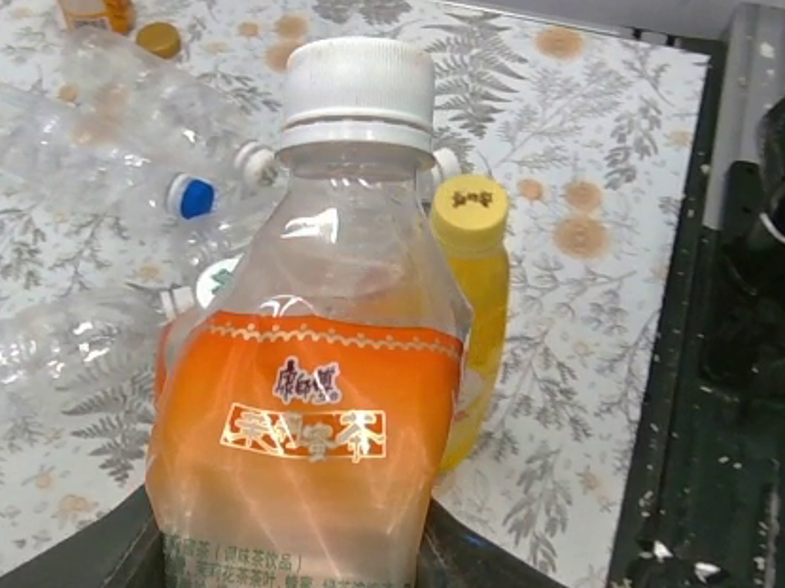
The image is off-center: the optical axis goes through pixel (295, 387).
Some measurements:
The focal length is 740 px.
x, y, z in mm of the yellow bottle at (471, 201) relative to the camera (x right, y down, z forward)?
[69, -72, 289]
